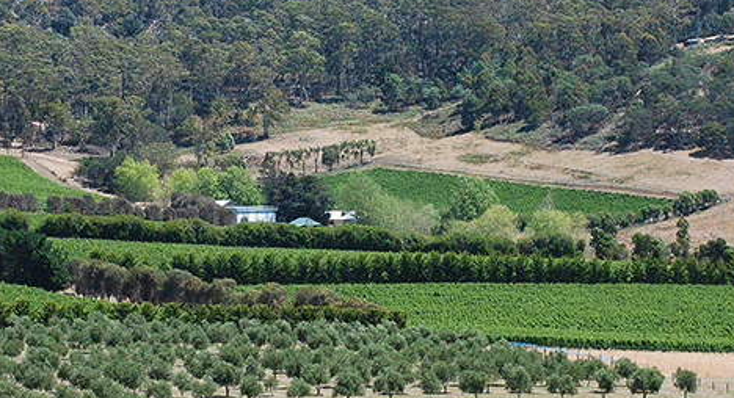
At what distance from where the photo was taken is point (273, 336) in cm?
7242

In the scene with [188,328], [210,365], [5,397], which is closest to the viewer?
[5,397]

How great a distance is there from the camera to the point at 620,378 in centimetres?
7035

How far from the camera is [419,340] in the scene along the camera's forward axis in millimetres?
73597

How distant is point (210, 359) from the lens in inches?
2430

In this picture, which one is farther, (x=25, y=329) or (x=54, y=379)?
(x=25, y=329)

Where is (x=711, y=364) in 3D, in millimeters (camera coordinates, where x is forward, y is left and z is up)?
(78034, -21681, -10449)

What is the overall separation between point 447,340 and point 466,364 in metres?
11.9

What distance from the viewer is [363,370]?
63124mm

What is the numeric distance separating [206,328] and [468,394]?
57.6 feet

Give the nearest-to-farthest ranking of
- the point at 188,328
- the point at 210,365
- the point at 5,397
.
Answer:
the point at 5,397 → the point at 210,365 → the point at 188,328

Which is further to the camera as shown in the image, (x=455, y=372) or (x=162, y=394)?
(x=455, y=372)

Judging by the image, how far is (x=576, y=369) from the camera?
66545 millimetres

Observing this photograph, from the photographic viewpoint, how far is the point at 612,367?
70782 mm

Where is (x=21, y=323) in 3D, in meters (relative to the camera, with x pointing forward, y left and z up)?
(70.45, 20.14, -7.26)

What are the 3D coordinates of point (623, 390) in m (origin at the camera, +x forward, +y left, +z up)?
(68.26, -14.18, -10.65)

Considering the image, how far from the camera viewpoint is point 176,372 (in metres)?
63.4

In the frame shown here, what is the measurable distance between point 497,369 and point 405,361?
16.0 feet

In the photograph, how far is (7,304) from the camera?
242 ft

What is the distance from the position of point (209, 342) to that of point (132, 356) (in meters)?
9.54

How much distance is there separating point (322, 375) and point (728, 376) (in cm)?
2690

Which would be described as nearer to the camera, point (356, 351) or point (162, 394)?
point (162, 394)

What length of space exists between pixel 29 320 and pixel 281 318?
16172mm
